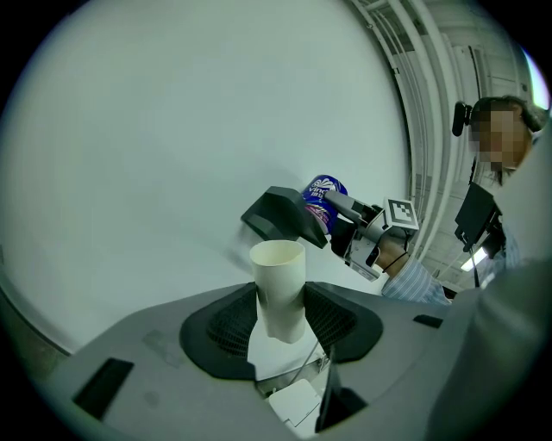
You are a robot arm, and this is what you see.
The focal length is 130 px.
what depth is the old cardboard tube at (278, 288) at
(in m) 0.083 metres
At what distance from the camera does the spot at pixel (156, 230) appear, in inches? 7.2 inches
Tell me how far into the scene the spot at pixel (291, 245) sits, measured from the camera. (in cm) 9.7 centimetres
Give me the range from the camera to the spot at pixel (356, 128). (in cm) 39.3 centimetres
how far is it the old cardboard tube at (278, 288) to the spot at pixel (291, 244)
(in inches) 1.3 inches
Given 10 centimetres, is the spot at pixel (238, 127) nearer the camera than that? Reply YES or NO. NO
